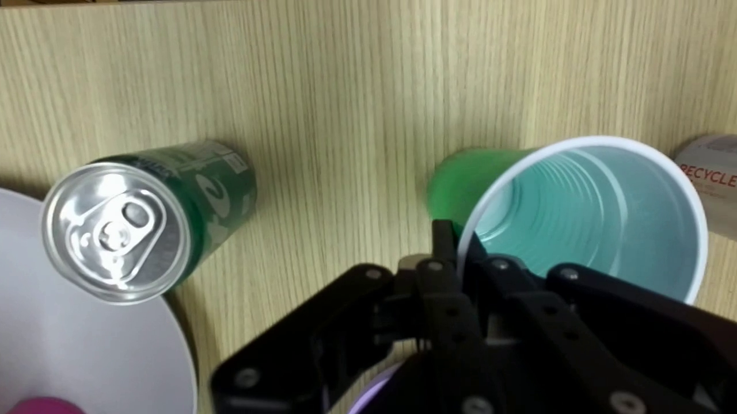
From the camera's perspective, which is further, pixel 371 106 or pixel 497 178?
pixel 371 106

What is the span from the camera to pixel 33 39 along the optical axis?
23.5 cm

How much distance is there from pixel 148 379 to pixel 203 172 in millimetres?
176

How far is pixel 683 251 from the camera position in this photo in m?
0.148

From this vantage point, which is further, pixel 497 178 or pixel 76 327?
pixel 76 327

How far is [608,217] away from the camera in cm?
17.9

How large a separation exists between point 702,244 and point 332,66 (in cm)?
19.2

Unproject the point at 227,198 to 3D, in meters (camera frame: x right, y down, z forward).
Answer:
(-0.068, -0.005, 0.199)

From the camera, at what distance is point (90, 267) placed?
154 mm

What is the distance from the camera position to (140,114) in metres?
0.246

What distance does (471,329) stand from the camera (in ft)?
0.302

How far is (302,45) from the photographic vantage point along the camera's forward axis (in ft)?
0.785

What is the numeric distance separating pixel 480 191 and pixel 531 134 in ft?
0.436

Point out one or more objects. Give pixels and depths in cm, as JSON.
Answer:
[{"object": "green cup", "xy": [587, 202], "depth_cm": 19.0}]

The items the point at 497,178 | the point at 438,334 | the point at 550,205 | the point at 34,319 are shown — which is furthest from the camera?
the point at 34,319

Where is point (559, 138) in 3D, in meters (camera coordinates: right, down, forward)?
(0.114, -0.042, 0.257)

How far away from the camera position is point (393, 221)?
26.6cm

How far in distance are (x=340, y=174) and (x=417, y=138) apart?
0.169 ft
